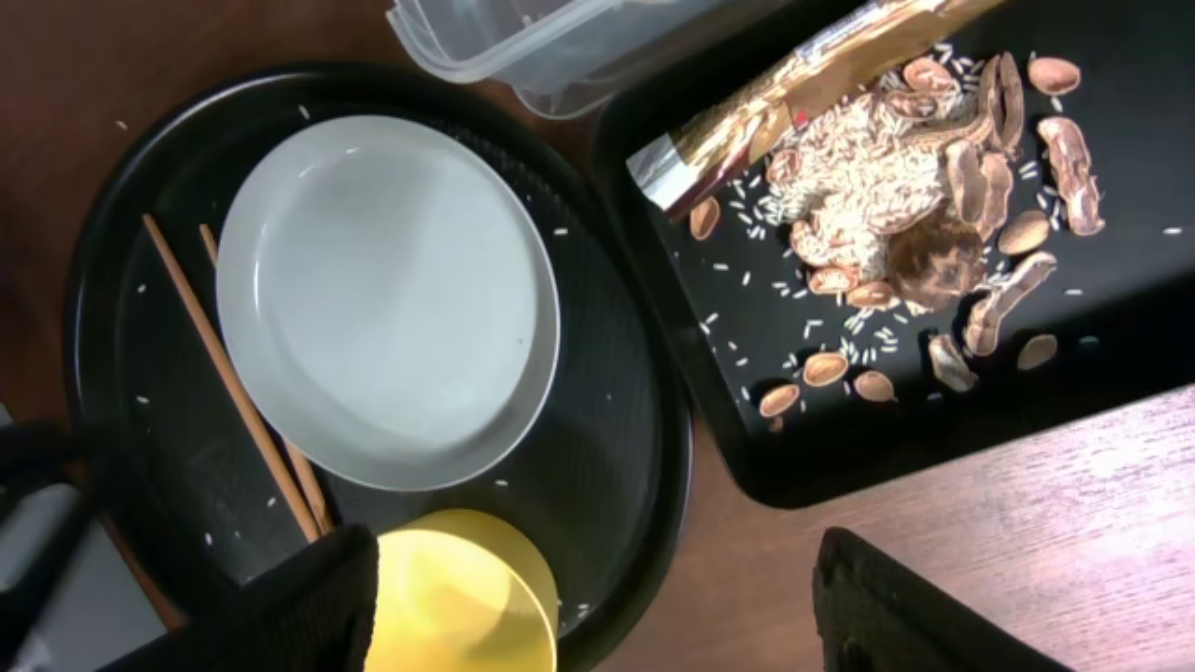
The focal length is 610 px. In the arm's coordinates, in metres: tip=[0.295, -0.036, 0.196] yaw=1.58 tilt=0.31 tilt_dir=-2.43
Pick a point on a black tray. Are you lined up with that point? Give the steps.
Black tray: at (852, 445)
Going straight down, the gripper lands at: (674, 342)
Offset right in the image ≈ 0.081 m
Offset up in the image ≈ -0.049 m
Image right, in the arm's axes = (cos(yaw), sin(yaw)) = (cos(1.58), sin(1.58)) = (-0.009, 1.000)
Image up, in the arm's axes = (-sin(yaw), cos(yaw)) = (-1.000, -0.009)
Move = offset right * image right + offset up * image up = 0.081 * (-0.009, 1.000) + (-0.049) * (-1.000, -0.009) = (0.048, 0.081) m
Target = tip + move = (0.295, -0.036) + (0.048, 0.081) = (0.343, 0.045) m
Length of the move = sqrt(0.048^2 + 0.081^2) = 0.094 m
Lined up (within 0.02 m)? 0.094 >= 0.02, so no
